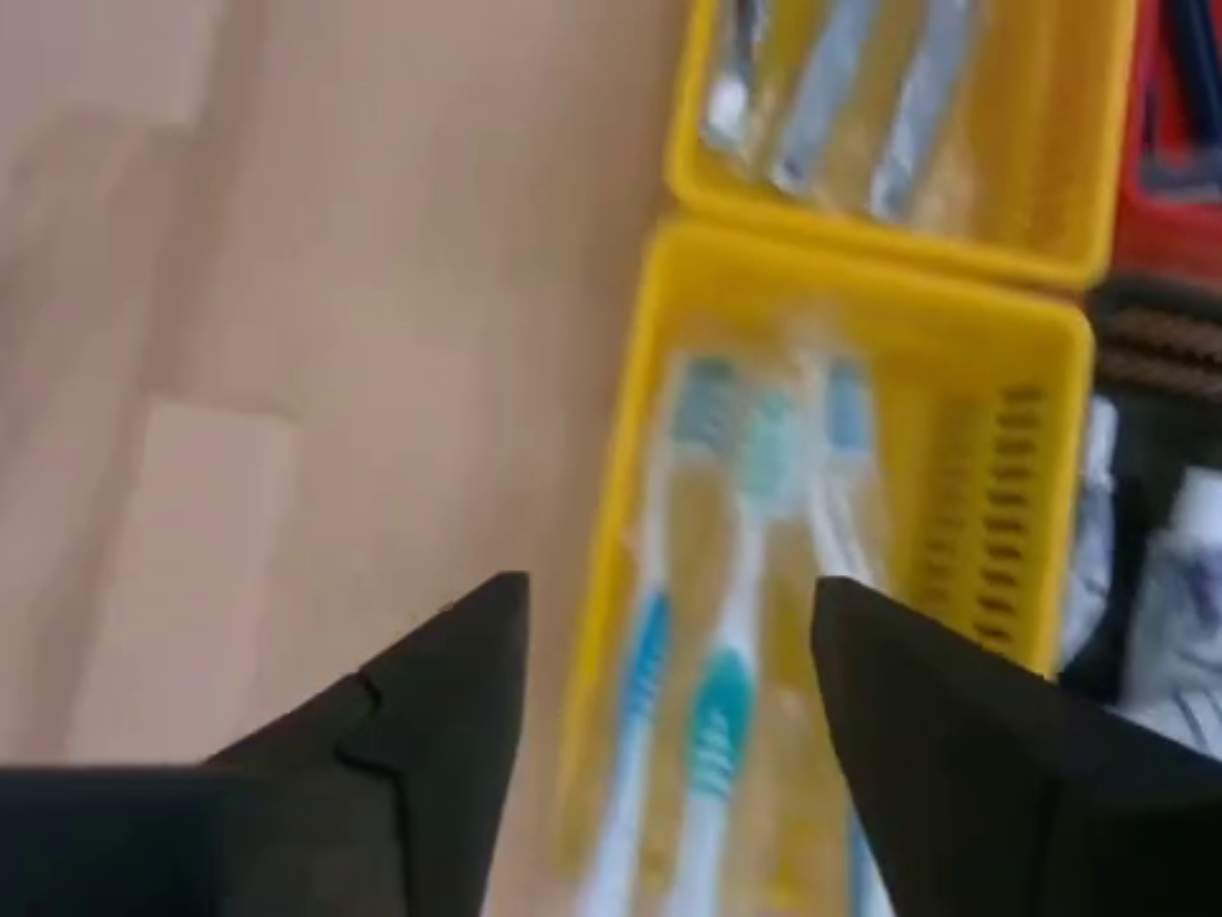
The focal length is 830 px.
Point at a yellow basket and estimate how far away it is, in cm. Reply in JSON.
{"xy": [1037, 118], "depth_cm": 23.4}
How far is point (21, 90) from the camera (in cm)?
23.4
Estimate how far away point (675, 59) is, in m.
0.257
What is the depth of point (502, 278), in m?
0.246
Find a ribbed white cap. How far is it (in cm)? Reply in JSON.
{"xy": [1213, 500], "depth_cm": 23.9}
